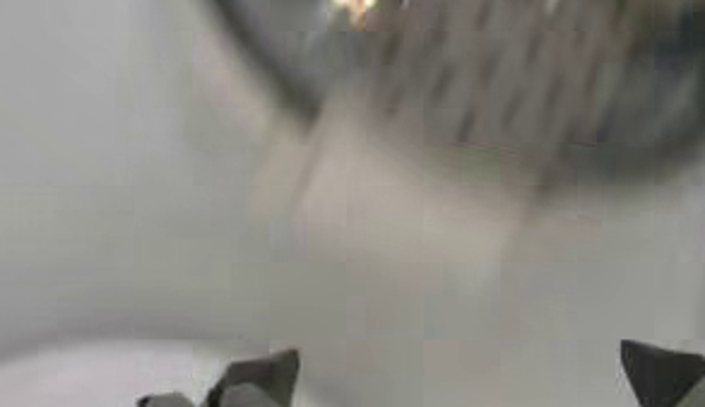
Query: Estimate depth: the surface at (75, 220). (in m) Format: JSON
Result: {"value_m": 0.433}
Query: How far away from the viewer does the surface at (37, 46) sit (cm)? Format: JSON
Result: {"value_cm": 42.9}
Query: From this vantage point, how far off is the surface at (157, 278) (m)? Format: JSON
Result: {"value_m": 0.445}
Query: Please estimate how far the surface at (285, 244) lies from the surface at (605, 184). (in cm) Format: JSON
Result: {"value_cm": 21.5}
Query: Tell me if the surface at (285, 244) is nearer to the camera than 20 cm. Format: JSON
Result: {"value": false}
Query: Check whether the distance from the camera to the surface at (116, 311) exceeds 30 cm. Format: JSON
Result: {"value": true}
